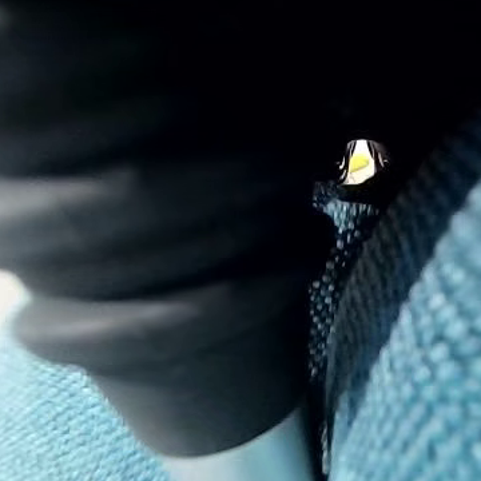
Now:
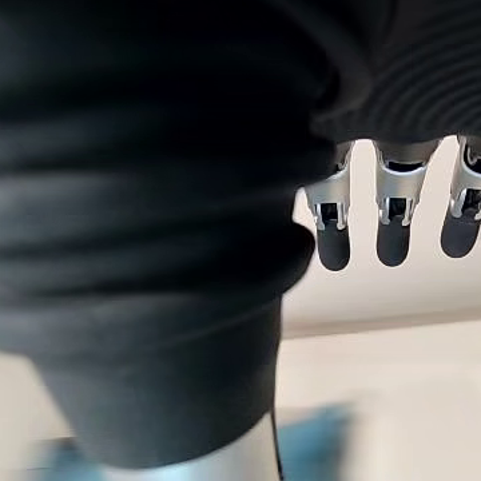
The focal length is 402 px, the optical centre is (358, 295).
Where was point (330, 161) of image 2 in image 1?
on the gripper
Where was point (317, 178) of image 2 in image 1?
on the gripper
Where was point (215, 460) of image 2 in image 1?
on the gripper
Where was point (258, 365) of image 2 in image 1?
on the gripper
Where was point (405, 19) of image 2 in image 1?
moved
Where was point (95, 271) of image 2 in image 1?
on the gripper
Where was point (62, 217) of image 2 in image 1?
on the gripper
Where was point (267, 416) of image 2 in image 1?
on the gripper
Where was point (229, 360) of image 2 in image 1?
on the gripper
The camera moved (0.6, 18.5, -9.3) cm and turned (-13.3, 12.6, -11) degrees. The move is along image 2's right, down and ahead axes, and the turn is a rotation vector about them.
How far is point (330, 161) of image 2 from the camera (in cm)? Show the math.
In image 1: it moves with the camera, so can't triangulate
Estimated depth ~ 6.8 cm
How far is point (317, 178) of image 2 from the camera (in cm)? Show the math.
In image 1: it moves with the camera, so can't triangulate
Estimated depth ~ 6.5 cm
